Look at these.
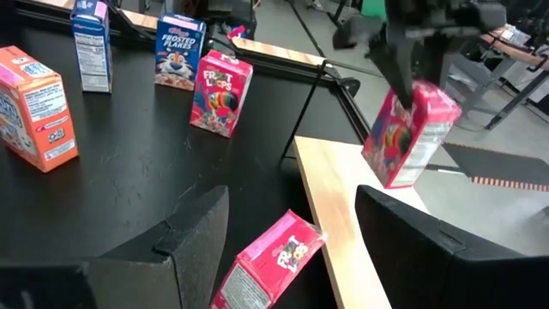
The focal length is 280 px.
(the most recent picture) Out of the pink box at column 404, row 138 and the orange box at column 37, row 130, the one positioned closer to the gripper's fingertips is the pink box.
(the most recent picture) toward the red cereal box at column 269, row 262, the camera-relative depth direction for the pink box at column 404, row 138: closer
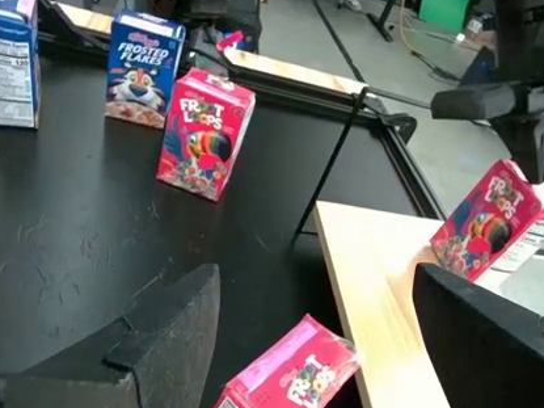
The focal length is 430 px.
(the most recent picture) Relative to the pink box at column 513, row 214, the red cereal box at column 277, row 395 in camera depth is closer.
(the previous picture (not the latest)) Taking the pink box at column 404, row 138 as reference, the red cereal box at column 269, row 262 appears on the left side in the photo.
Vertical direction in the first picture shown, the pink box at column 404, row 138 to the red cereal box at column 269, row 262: down.
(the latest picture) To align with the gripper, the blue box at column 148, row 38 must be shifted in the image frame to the right.
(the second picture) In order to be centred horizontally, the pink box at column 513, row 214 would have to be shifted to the left.
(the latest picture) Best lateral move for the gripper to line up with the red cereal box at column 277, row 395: left.
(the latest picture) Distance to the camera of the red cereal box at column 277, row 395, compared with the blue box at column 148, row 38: closer.
